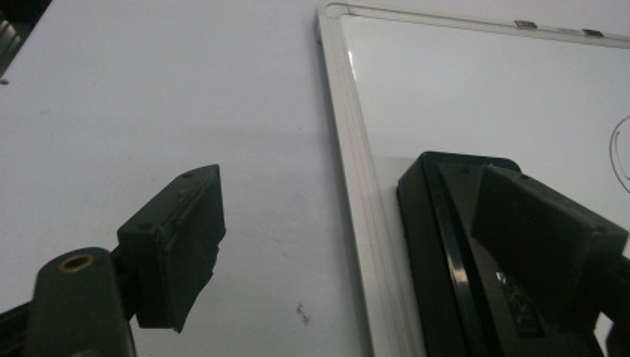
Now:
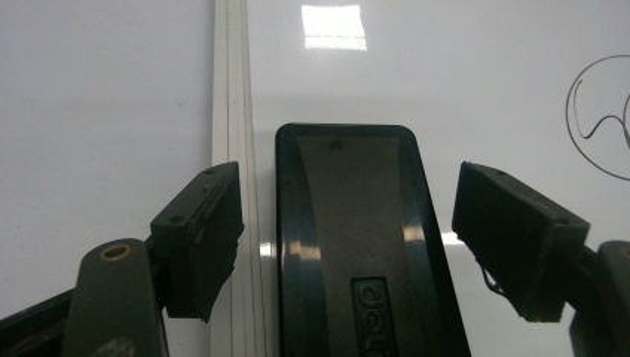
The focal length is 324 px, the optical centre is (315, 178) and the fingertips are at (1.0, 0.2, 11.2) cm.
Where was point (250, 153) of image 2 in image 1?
[371, 173]
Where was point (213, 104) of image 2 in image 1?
[337, 131]
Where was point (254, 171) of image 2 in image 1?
[378, 188]
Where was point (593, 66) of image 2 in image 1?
[627, 119]
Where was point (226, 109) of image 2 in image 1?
[348, 135]
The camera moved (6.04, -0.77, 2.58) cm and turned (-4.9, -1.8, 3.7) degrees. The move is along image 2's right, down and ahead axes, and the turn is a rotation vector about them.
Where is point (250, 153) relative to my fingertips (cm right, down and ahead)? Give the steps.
Match in image 1: (371, 173)
Lens distortion: small
Corrected for the turn = (371, 173) rotated by (4.9, 1.8, -3.7) degrees = (381, 141)
Parallax in x = 381 - 250 = 131 px
Pixels from centre = 381 - 315 = 66 px
Depth = (focal length × move right - pixels from centre × move ahead) / parallax = (324 × 6.04 - 66 × 2.58) / 131 = (1956.96 - 170.28) / 131 = 1786.68 / 131 = 13.6 cm
Right of the camera = (x - centre x) × depth / focal length = (250 - 315) × 13.6 / 324 = -2.7 cm
Down from the camera = (y - centre y) × depth / focal length = (153 - 178) × 13.6 / 324 = -1.0 cm
From the fingertips = (right, down, depth) - fingertips = (-2.7, -1.0, 13.6) - (1.0, 0.2, 11.2) = (-3.7, -1.2, 2.4) cm
Between the fingers? no
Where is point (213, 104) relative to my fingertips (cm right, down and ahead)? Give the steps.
Match in image 1: (337, 131)
Lens distortion: small
Corrected for the turn = (337, 131) rotated by (4.9, 1.8, -3.7) degrees = (344, 100)
Parallax in x = 344 - 213 = 131 px
Pixels from centre = 344 - 315 = 29 px
Depth = (focal length × move right - pixels from centre × move ahead) / parallax = (324 × 6.04 - 29 × 2.58) / 131 = (1956.96 - 74.82) / 131 = 1882.14 / 131 = 14.4 cm
Right of the camera = (x - centre x) × depth / focal length = (213 - 315) × 14.4 / 324 = -4.5 cm
Down from the camera = (y - centre y) × depth / focal length = (104 - 178) × 14.4 / 324 = -3.3 cm
From the fingertips = (right, down, depth) - fingertips = (-4.5, -3.3, 14.4) - (1.0, 0.2, 11.2) = (-5.5, -3.5, 3.2) cm
Between the fingers? no
